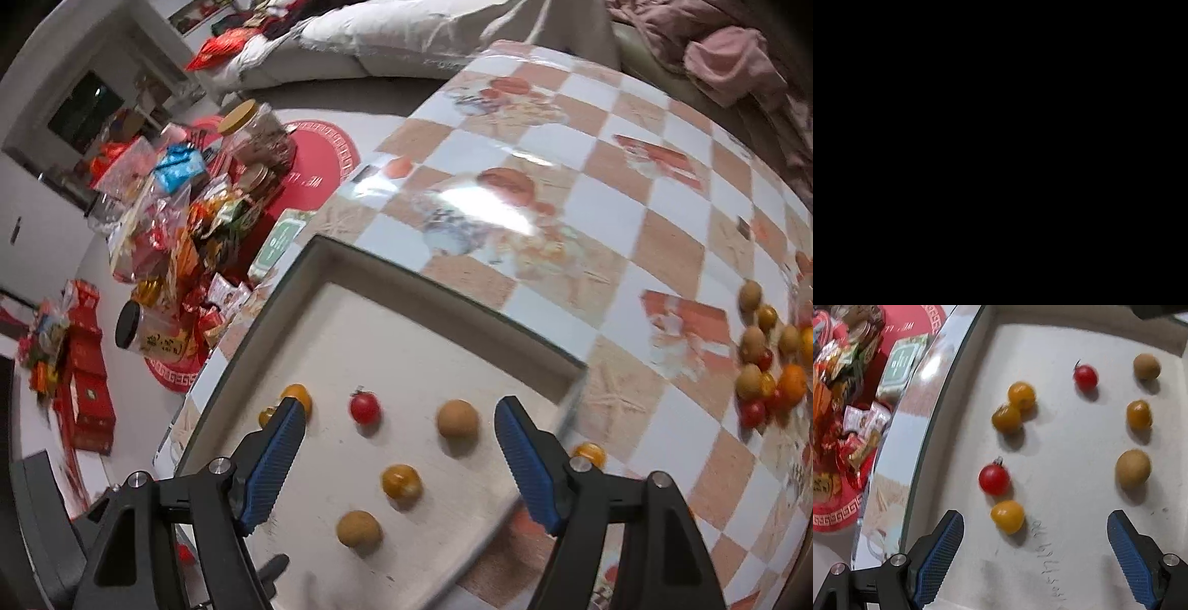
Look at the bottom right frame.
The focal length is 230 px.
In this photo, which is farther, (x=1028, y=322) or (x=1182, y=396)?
(x=1028, y=322)

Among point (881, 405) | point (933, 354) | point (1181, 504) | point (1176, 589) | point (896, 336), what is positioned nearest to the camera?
point (1176, 589)

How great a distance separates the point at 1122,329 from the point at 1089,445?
0.434 feet

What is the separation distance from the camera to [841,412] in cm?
40.4

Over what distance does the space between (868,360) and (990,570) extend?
0.467m

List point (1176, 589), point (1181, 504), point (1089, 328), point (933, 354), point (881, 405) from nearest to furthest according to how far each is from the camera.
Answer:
point (1176, 589) → point (1181, 504) → point (1089, 328) → point (933, 354) → point (881, 405)

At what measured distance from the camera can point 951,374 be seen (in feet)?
0.544

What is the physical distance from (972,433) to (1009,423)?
3.7 centimetres

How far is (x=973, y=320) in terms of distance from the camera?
0.174 metres

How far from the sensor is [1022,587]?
0.482 feet

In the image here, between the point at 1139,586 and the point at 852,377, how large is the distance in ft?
1.769

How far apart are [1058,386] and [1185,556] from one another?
6.85 inches

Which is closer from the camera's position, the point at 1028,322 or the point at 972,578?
the point at 972,578

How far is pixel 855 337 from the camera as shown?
0.448 m

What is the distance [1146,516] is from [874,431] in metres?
0.423

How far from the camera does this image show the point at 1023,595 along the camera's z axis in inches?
5.72

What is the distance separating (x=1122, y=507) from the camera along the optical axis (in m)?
0.146

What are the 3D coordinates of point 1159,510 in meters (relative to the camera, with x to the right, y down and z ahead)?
(0.118, 0.041, 0.139)

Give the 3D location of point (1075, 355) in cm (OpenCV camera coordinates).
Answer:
(6.4, -9.1, 18.3)

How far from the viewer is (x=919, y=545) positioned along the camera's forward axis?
0.291ft

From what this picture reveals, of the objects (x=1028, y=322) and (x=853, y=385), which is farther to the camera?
(x=853, y=385)

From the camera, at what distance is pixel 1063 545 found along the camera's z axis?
0.148 m

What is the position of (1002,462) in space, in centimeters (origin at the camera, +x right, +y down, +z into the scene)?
(0.2, 0.4, 17.1)
